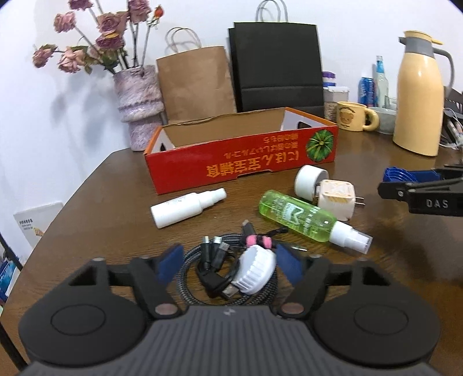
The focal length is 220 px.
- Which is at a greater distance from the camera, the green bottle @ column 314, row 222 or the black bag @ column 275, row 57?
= black bag
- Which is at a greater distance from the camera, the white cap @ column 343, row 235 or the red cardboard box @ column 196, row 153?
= red cardboard box
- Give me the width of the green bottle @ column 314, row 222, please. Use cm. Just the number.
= 3.1
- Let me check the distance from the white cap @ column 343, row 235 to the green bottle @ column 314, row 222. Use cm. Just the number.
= 3.2
